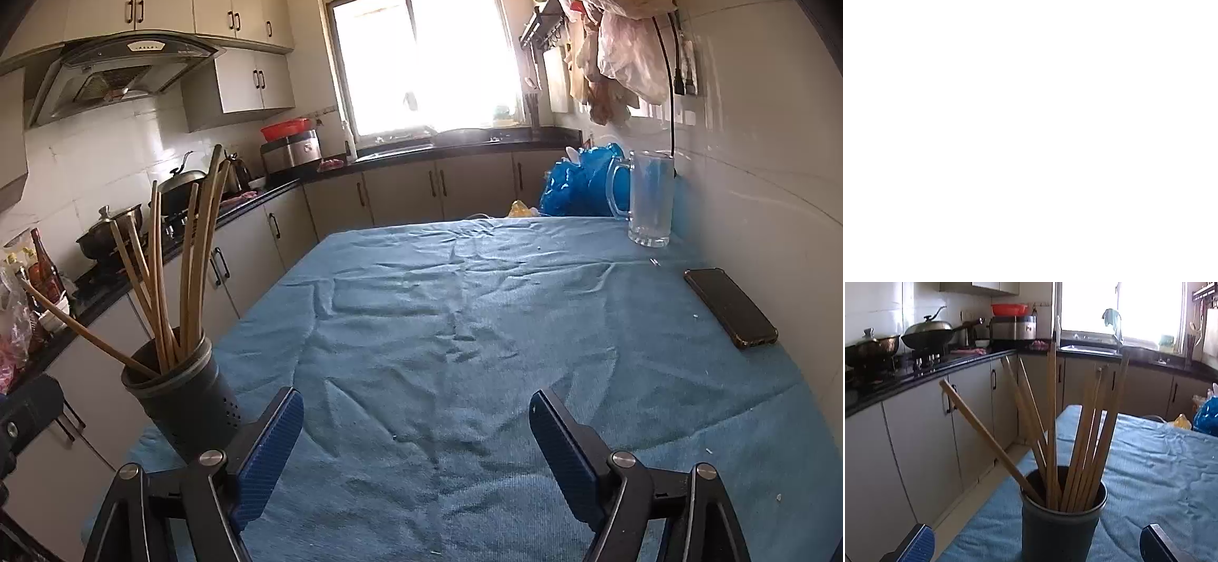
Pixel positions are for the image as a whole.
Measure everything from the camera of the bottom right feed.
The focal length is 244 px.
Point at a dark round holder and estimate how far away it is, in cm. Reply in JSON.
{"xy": [1060, 531], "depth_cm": 19.8}
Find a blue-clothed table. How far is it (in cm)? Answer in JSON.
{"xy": [1178, 492], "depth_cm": 37.4}
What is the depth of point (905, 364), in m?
1.09
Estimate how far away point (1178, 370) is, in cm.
129.6
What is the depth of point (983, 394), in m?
1.36
